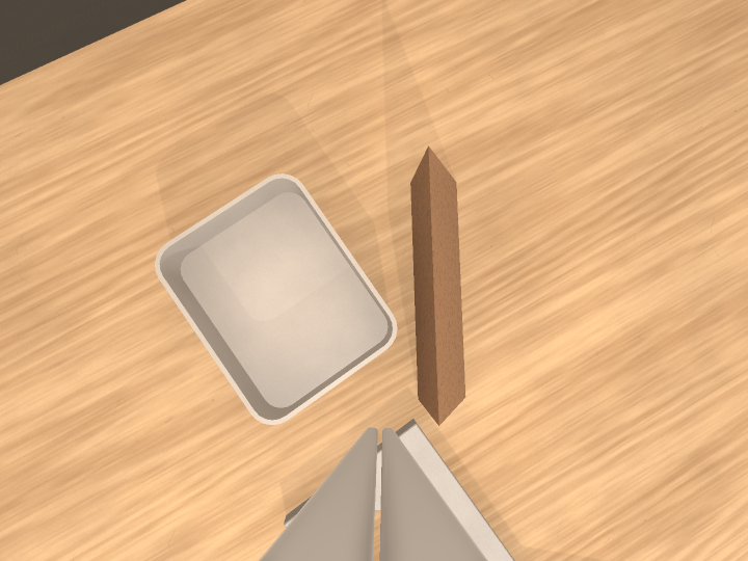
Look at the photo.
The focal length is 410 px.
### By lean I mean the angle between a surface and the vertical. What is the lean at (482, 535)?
90°

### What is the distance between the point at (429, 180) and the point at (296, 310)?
0.094 meters

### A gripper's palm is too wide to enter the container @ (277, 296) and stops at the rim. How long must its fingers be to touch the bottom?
0.023 meters

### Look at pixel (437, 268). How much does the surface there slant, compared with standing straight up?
28°

